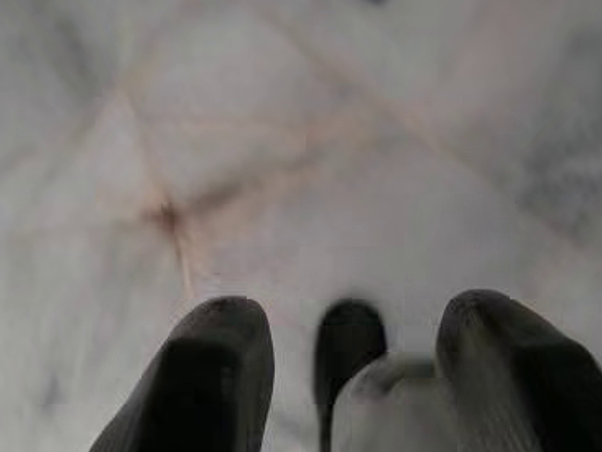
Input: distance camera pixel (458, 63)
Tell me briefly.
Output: The camera is separated from pixel (458, 63) by 69.9 centimetres.
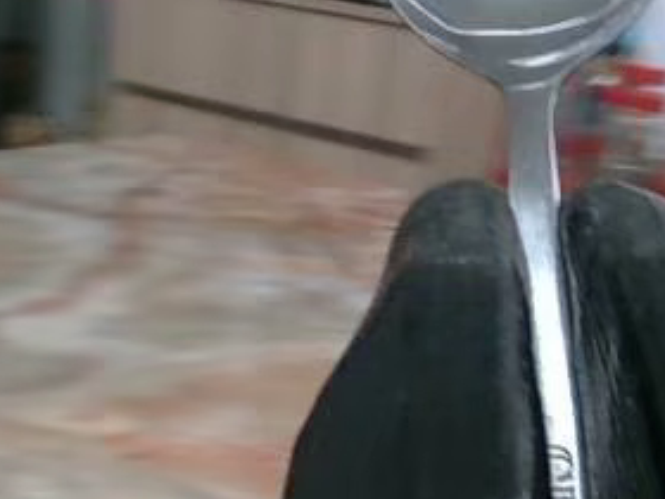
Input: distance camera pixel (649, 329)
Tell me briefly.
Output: The camera is separated from pixel (649, 329) by 7.0 centimetres.
